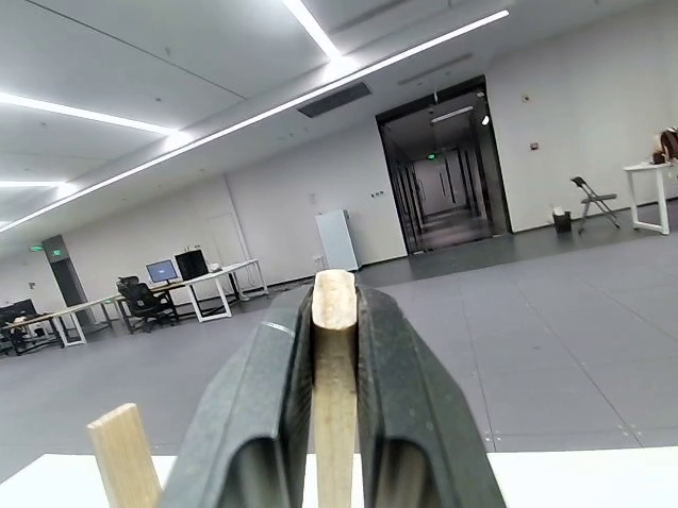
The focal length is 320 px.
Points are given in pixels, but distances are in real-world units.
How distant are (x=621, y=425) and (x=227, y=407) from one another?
1.675m

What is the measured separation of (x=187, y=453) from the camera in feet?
0.170

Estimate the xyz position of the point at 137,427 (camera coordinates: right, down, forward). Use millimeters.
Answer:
(-177, 153, 275)

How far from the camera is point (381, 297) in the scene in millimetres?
88

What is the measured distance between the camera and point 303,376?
7.1cm

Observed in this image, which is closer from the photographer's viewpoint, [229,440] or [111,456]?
[229,440]

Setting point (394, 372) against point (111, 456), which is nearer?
point (394, 372)

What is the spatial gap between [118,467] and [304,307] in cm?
29.0

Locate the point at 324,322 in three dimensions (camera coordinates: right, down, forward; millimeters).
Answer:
(-4, 18, 83)

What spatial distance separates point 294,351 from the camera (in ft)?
0.221

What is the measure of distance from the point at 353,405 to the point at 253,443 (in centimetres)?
4.4

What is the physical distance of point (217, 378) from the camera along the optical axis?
0.201ft

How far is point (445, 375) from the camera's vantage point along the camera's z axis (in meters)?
0.063

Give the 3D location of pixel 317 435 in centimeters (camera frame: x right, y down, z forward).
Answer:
(-0.7, 5.6, 9.7)

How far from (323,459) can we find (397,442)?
0.204 ft

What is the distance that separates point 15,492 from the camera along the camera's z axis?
1.825 feet

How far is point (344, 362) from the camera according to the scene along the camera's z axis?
0.085 m

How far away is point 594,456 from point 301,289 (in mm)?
444

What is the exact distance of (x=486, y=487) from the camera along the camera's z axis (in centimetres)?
4.7
